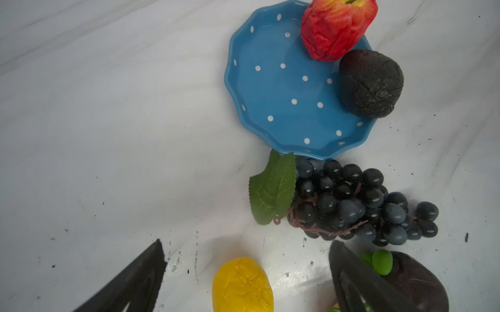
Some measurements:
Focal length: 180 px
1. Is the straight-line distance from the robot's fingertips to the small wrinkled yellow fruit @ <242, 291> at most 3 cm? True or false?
False
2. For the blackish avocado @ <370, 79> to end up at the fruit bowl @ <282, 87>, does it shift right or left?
Left
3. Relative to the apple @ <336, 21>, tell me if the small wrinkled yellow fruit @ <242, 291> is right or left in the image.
Left
